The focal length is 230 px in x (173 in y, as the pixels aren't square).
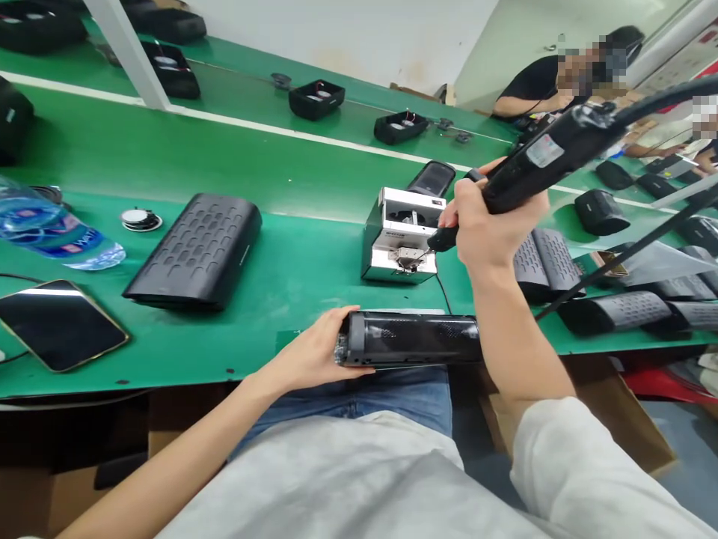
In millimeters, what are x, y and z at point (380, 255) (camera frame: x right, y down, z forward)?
(40, -33, 414)

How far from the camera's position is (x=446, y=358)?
331mm

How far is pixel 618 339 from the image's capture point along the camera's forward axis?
1.745ft

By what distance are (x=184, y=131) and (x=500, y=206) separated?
783 millimetres

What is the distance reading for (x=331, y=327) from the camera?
1.089 ft

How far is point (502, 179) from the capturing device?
0.552ft

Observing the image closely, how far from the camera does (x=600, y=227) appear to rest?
0.725m

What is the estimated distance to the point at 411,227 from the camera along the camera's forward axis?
36.4 centimetres

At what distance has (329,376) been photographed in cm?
31.9

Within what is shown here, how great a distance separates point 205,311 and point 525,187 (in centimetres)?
45.0

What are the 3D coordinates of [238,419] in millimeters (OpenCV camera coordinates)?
(-135, 226, 285)

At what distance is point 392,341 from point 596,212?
97.8cm

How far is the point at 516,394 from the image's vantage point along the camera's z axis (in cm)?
28.8

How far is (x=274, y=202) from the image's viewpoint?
22.56 inches

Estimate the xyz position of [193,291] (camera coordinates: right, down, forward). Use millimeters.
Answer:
(-204, 35, 318)

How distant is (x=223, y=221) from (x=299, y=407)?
452 millimetres
